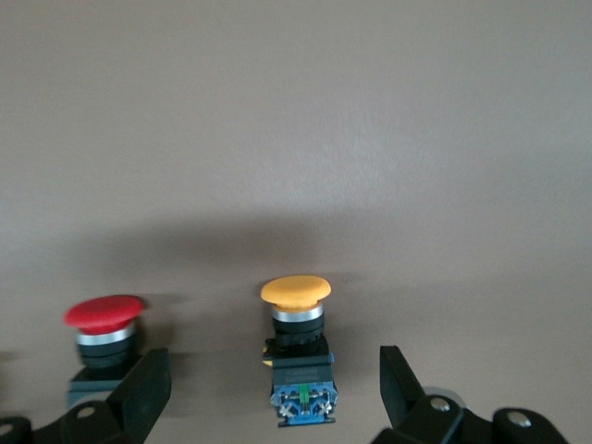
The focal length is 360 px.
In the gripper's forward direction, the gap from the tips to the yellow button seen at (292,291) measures 43 millimetres.
